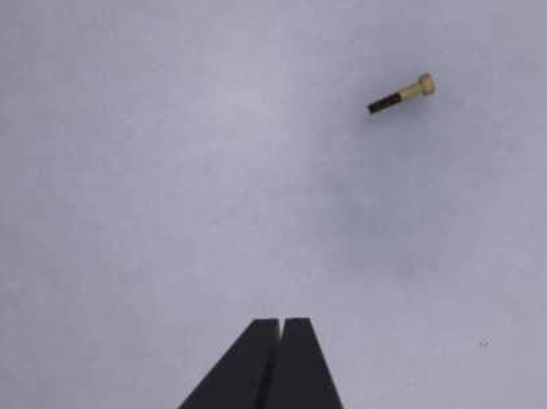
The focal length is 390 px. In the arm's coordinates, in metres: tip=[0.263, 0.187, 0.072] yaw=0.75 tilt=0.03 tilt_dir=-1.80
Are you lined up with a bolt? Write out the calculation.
Bolt: pixel (404, 94)
Spot straight below the gripper: (303, 244)
Offset right in the picture ≈ 0.038 m
Offset up in the picture ≈ 0.057 m
Picture right, in the arm's axes = (cos(yaw), sin(yaw)) = (cos(0.75), sin(0.75)) = (0.732, 0.682)
Picture up, in the arm's axes = (-sin(yaw), cos(yaw)) = (-0.682, 0.732)
Move = offset right × picture right + offset up × picture up = 0.038 × (0.732, 0.682) + 0.057 × (-0.682, 0.732) = (-0.011, 0.068) m
Goal = tip + move = (0.263, 0.187) + (-0.011, 0.068) = (0.252, 0.255) m
Length of the move = √((-0.011)² + 0.068²) = 0.069 m
Lined up (within 0.02 m)? 0.069 ≥ 0.02, so no
